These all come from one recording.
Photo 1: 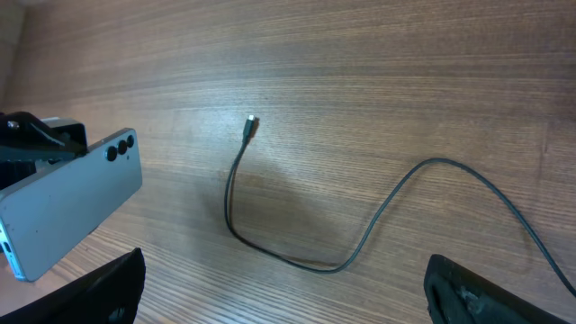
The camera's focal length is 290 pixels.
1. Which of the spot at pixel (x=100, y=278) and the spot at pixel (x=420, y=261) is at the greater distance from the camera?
The spot at pixel (x=420, y=261)
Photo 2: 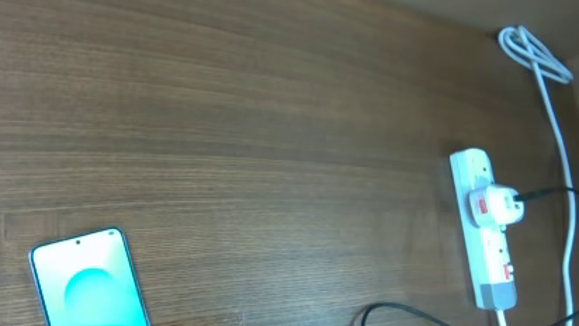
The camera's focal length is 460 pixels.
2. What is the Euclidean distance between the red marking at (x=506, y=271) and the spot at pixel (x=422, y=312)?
~5.7 inches
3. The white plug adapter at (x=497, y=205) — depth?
~22.3 inches
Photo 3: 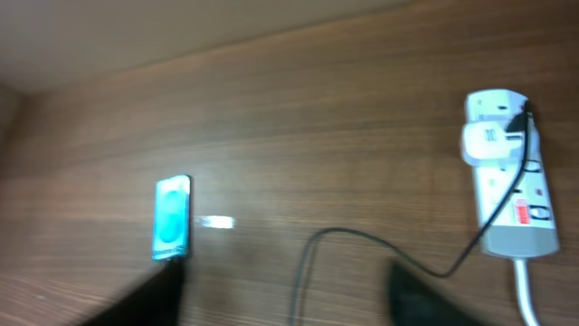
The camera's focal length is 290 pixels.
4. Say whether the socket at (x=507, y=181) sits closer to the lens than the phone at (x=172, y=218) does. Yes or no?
Yes
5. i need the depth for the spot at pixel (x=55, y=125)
~30.3 inches
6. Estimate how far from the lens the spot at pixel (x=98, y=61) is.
~28.3 inches
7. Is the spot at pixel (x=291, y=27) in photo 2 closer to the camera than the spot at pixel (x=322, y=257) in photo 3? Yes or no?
No
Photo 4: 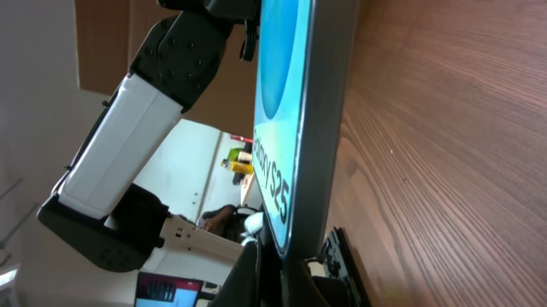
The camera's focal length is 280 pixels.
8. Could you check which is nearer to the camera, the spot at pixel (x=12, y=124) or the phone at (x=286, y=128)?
The phone at (x=286, y=128)
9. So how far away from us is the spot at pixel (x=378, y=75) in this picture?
~23.7 inches
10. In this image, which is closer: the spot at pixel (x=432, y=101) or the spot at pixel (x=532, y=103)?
The spot at pixel (x=532, y=103)
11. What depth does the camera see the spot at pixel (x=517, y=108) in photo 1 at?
~11.3 inches
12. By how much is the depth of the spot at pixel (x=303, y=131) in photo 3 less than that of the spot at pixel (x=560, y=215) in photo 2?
11.0 inches
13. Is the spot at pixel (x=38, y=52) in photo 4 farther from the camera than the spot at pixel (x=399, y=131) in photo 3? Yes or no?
Yes
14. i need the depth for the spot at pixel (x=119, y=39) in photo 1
~23.0 inches
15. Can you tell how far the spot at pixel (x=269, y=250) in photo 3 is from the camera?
~16.9 inches
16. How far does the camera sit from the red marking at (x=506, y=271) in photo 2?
~23.4 inches
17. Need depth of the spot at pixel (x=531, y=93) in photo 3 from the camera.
~14.9 inches
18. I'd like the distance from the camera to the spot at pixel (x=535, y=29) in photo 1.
~11.5 inches
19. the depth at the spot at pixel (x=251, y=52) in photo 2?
~18.9 inches
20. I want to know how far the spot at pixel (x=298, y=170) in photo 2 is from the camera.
~18.6 inches
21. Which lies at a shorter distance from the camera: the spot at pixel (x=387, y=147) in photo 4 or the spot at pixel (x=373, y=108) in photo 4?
The spot at pixel (x=387, y=147) in photo 4
